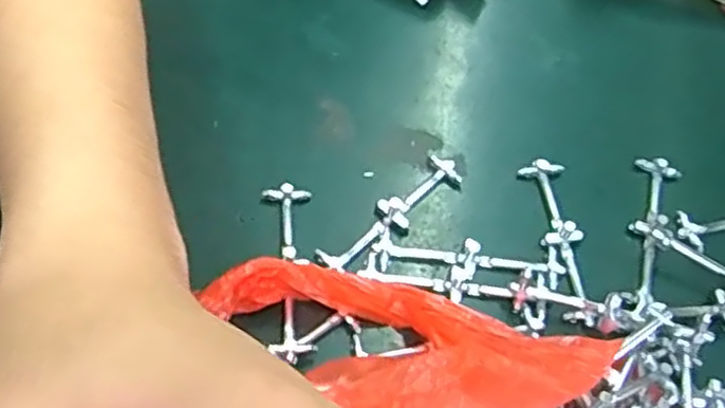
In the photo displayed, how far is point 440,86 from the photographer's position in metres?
0.342

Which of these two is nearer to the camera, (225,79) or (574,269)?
(574,269)

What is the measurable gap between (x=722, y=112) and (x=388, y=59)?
0.501 feet

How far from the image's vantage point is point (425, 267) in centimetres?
29.4

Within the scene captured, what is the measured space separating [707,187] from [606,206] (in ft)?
0.155

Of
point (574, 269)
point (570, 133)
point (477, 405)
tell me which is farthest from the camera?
point (570, 133)

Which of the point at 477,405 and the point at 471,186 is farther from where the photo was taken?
the point at 471,186

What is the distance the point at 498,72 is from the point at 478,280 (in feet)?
0.343

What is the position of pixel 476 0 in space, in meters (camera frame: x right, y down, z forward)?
(0.055, -0.099, 0.377)

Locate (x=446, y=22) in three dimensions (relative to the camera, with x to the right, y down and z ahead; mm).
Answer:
(40, -86, 368)

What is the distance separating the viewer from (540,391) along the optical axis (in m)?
0.225

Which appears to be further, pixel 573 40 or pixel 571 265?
pixel 573 40

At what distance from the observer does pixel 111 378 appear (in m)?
0.139

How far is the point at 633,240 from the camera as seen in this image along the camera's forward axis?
310 millimetres

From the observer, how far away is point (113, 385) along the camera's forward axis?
0.452ft

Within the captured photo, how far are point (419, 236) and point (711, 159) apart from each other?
13.6cm

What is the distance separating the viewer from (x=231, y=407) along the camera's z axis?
0.133 meters

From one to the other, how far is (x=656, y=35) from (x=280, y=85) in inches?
7.35

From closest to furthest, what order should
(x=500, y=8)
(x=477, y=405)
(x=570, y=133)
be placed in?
(x=477, y=405) → (x=570, y=133) → (x=500, y=8)

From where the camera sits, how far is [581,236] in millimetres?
302

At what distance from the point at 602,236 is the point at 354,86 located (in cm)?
12.2

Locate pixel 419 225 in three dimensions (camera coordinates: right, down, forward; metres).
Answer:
(0.022, 0.008, 0.303)

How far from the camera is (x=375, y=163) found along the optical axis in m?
0.317
